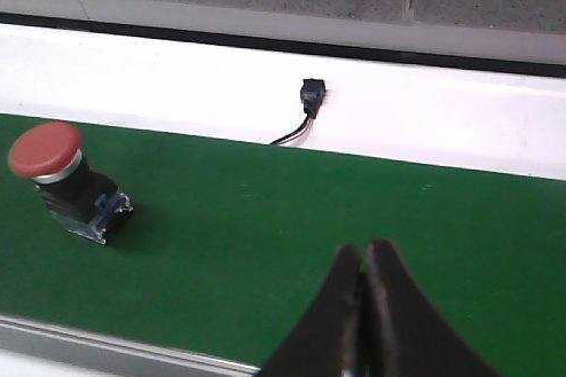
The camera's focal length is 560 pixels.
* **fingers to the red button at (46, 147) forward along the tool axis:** 17.8 centimetres
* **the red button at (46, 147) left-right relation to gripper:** left
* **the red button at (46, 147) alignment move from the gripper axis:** left 16.9 centimetres / down 4.0 centimetres
